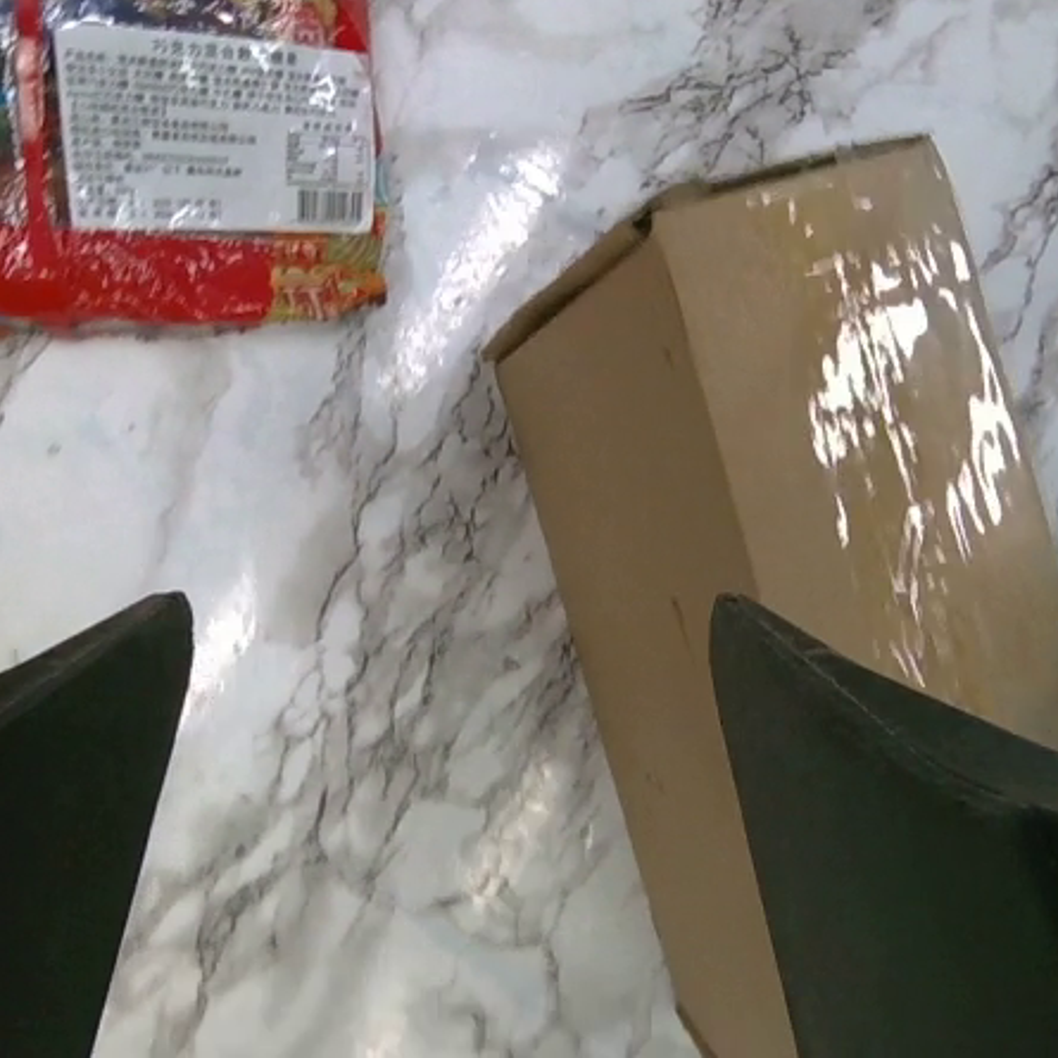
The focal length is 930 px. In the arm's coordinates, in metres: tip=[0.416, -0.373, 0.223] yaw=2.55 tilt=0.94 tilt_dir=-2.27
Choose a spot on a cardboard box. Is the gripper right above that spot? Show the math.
Cardboard box: pixel (757, 398)
Spot straight below the gripper: (396, 578)
Offset right in the image: about 0.056 m
Offset up in the image: about 0.038 m
Image right, in the arm's axes = (cos(yaw), sin(yaw)) = (cos(2.55), sin(2.55)) = (-0.830, 0.558)
Image up, in the arm's axes = (-sin(yaw), cos(yaw)) = (-0.558, -0.830)
Move = offset right * image right + offset up * image up = 0.056 * (-0.830, 0.558) + 0.038 * (-0.558, -0.830) = (-0.068, 0.000) m
Goal = tip + move = (0.416, -0.373) + (-0.068, 0.000) = (0.348, -0.373) m
Distance to move = sqrt((-0.068)^2 + 0.000^2) = 0.068 m
Lined up (within 0.02 m)? 0.068 >= 0.02, so no
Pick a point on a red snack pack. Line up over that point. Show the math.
Red snack pack: pixel (8, 120)
Spot straight below the gripper: (396, 578)
Offset right in the image: about -0.122 m
Offset up in the image: about 0.144 m
Image right, in the arm's axes = (cos(yaw), sin(yaw)) = (cos(2.55), sin(2.55)) = (-0.830, 0.558)
Image up, in the arm's axes = (-sin(yaw), cos(yaw)) = (-0.558, -0.830)
Move = offset right * image right + offset up * image up = -0.122 * (-0.830, 0.558) + 0.144 * (-0.558, -0.830) = (0.021, -0.188) m
Goal = tip + move = (0.416, -0.373) + (0.021, -0.188) = (0.437, -0.561) m
Distance to move = sqrt(0.021^2 + (-0.188)^2) = 0.189 m
Lined up already (within 0.02 m)? 0.189 >= 0.02, so no
